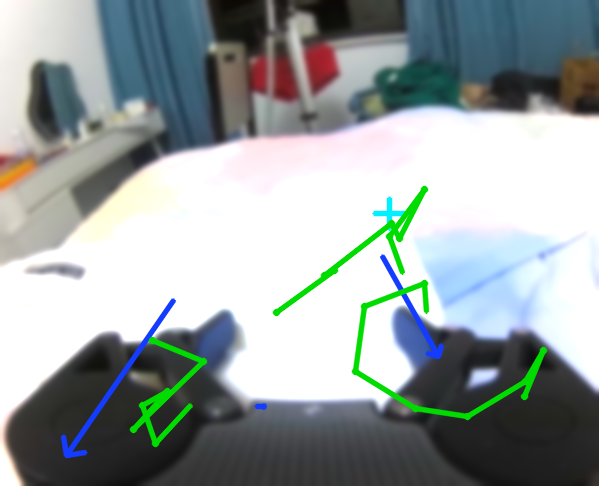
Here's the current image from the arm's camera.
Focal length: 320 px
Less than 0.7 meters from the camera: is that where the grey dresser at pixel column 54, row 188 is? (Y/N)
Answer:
N.
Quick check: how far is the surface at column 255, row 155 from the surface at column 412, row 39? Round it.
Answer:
Approximately 1.31 meters.
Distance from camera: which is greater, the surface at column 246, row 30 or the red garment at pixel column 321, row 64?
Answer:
The surface at column 246, row 30.
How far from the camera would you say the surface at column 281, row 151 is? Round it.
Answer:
Approximately 0.58 meters.
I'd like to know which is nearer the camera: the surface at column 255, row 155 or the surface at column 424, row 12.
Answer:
The surface at column 255, row 155.
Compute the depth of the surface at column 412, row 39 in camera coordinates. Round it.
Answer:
Approximately 1.31 meters.
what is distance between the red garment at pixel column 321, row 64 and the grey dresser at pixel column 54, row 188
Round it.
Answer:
Approximately 1.29 meters.
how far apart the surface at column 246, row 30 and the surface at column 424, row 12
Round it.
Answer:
Approximately 1.34 meters.
